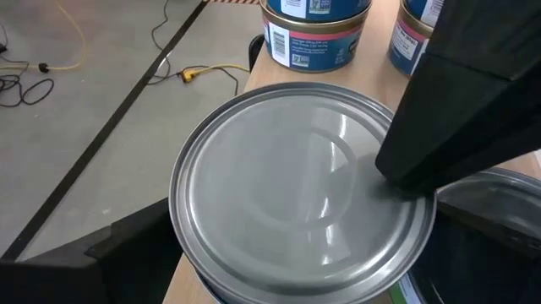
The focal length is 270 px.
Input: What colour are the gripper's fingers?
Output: Black
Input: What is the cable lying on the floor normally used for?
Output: It is normally used to carry electrical power or signals to equipment.
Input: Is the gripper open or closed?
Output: The gripper is open, with its fingers spread apart.
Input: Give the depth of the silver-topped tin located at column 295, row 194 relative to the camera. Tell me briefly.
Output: Estimated at 8.4 cm.
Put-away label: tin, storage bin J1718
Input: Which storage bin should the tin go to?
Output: The tin should go to storage bin J1718.
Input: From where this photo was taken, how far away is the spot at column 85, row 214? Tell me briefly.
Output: About 121.0 cm.
